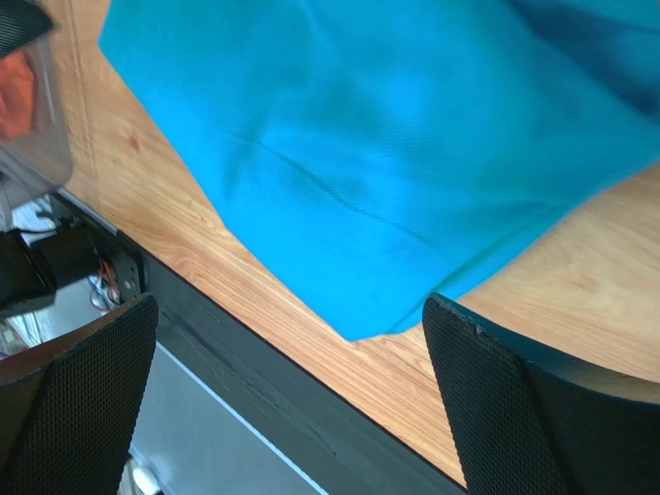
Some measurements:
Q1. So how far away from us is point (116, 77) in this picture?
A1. 0.364 m

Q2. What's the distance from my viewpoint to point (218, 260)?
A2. 0.373 m

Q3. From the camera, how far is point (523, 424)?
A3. 0.087 m

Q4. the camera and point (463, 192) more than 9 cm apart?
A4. Yes

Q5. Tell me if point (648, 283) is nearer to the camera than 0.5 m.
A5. Yes

